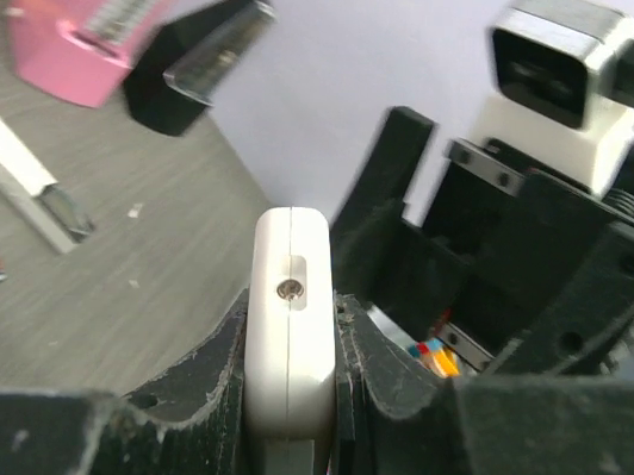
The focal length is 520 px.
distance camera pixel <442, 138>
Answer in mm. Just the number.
766

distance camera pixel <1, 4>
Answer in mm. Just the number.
512

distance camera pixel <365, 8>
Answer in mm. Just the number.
716

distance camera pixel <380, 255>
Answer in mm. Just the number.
246

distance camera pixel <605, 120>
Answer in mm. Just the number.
192

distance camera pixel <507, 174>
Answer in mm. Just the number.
213

